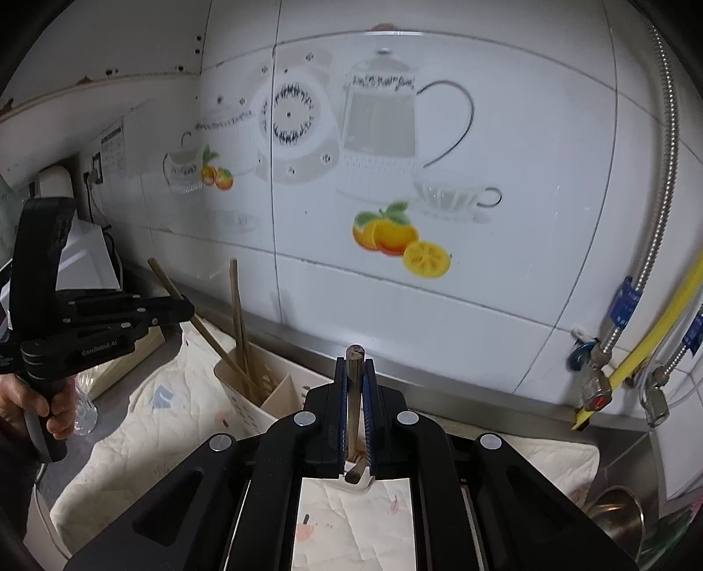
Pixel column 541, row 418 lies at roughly 25.5 cm from the camera.
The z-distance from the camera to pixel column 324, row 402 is 8.9 cm.
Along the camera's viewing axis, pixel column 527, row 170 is 16.9 cm out.
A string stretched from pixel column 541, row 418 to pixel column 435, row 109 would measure 36.2 cm.
